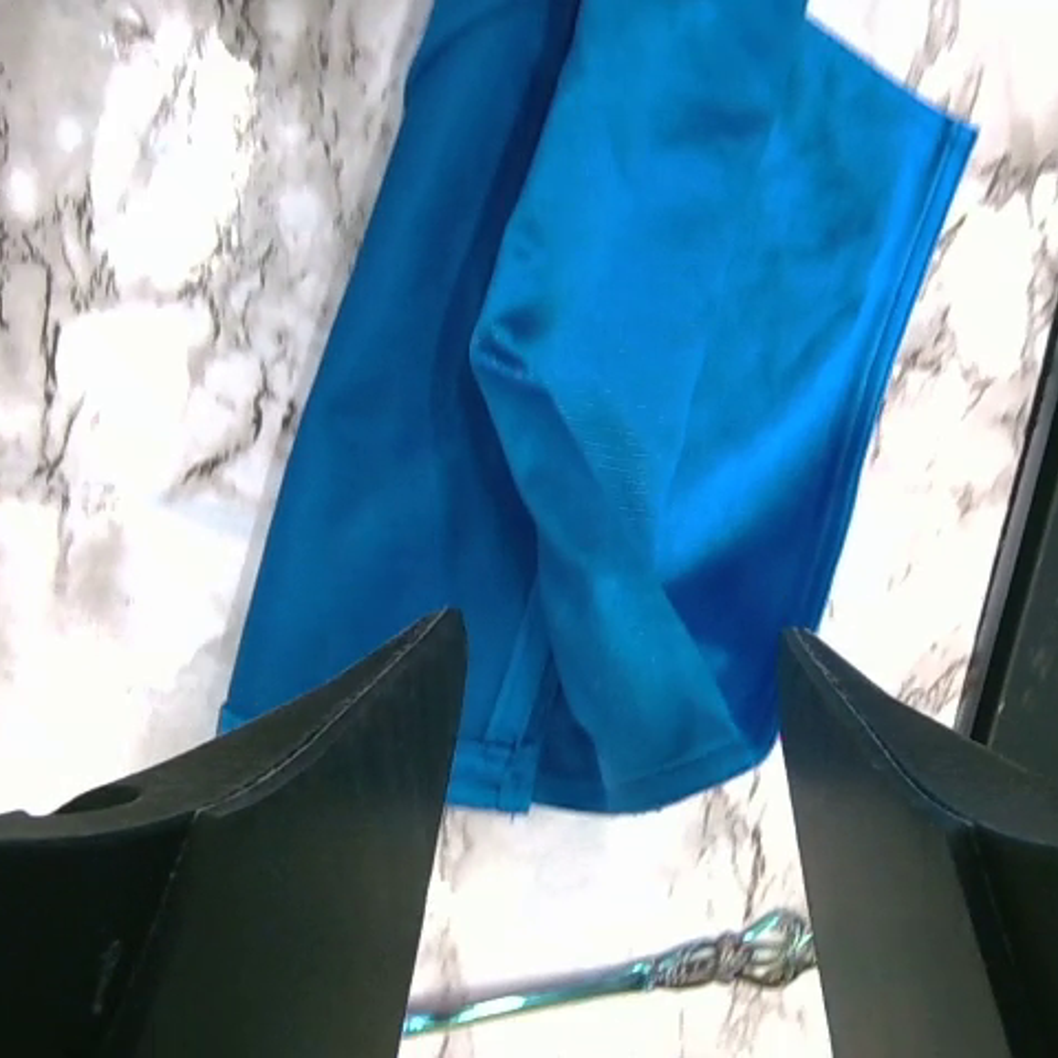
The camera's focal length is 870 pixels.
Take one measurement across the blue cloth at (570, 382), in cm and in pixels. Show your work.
Real size ≈ 14.8 cm
Edges: (340, 309), (858, 475)
Size in pixels = sqrt((858 - 340)^2 + (475 - 309)^2) = 544 px
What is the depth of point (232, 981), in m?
0.069
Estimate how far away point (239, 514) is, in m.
0.198
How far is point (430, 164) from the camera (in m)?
0.197
